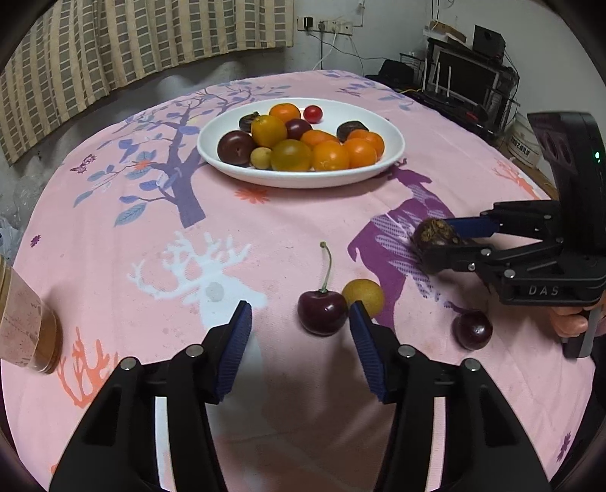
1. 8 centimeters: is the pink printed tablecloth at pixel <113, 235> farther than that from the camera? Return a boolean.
True
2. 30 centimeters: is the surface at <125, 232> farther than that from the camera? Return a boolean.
False
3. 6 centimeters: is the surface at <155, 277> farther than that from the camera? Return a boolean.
True
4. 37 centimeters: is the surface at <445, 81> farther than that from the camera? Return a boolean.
True
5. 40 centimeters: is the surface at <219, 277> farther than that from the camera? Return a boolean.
False
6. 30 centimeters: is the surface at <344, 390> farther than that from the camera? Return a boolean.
False
